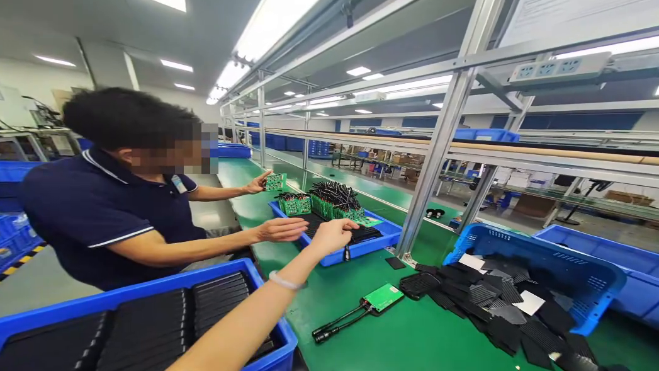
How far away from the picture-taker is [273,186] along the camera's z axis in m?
0.945

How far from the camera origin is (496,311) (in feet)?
1.238

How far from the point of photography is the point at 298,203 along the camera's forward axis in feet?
3.118

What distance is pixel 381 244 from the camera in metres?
0.672

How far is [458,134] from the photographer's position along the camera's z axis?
25.72 inches

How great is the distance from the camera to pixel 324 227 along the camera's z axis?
0.398 meters

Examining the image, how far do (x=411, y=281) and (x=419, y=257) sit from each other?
303 millimetres

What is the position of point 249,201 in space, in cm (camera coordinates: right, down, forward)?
(-100.4, 29.5, 282.3)

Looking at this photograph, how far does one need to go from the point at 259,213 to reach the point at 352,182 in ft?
13.147

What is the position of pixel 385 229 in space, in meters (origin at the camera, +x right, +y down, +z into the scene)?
(0.232, 0.244, 0.791)

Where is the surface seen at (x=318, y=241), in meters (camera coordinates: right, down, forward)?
(-0.020, 0.137, 0.368)

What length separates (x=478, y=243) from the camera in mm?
590

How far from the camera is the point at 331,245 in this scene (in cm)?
36.0

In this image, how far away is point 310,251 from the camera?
0.352 meters

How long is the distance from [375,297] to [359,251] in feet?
0.669
